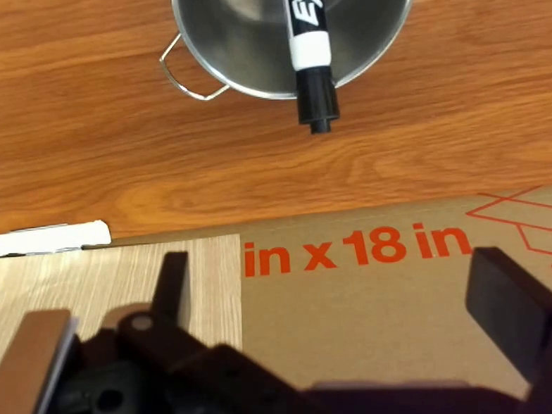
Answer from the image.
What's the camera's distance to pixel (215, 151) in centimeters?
34.0 cm.
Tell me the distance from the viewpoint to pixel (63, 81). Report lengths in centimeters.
About 29.8 cm from the camera.
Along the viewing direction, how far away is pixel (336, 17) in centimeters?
I'd say 26.8 cm.
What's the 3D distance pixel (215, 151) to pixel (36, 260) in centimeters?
18.2 cm or so.
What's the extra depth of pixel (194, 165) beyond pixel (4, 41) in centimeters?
6.9 cm.
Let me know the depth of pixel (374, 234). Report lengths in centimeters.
Around 37.7 cm.
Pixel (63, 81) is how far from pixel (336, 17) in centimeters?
roughly 16.0 cm
